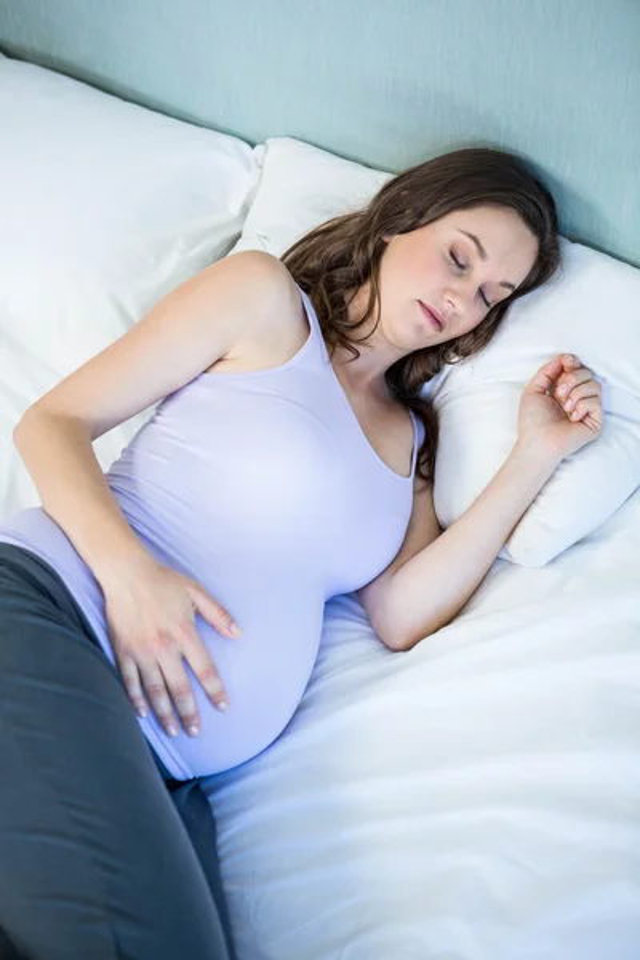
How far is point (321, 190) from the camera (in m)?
1.557
